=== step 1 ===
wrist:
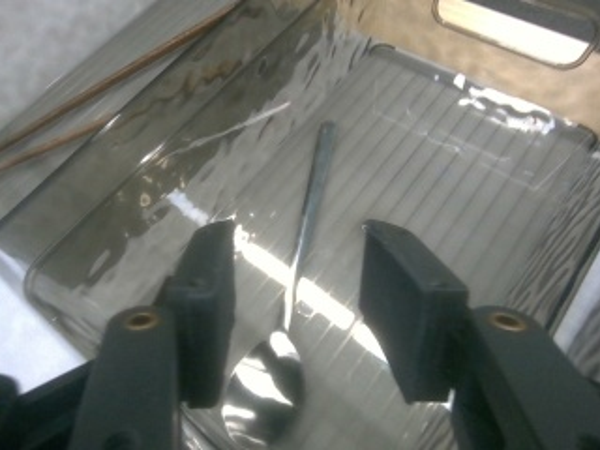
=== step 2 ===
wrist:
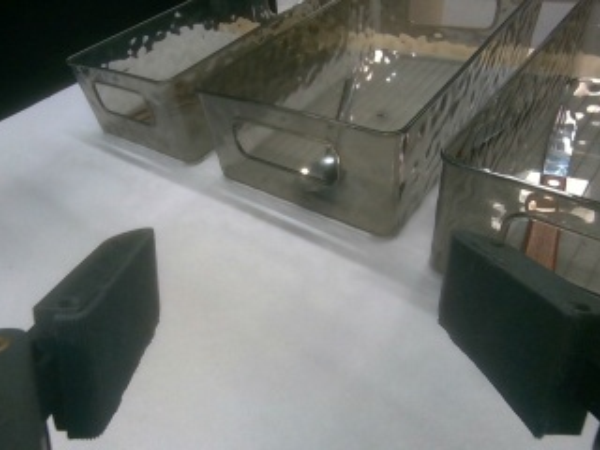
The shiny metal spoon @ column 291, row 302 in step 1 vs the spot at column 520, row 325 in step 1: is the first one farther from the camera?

Yes.

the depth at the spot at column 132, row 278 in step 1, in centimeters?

19.9

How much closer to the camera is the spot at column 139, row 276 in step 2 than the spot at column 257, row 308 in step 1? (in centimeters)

13.0

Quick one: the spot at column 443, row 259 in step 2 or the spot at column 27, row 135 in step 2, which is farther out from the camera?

spot at column 27, row 135 in step 2

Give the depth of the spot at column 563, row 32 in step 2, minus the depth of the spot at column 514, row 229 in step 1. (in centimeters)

5.4

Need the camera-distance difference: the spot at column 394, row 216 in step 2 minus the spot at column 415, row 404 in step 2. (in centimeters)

6.0

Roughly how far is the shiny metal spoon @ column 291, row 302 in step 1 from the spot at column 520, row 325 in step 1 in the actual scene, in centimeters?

14.9

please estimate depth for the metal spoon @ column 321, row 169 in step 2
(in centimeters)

26.5

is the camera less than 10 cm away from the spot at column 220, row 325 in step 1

Yes.

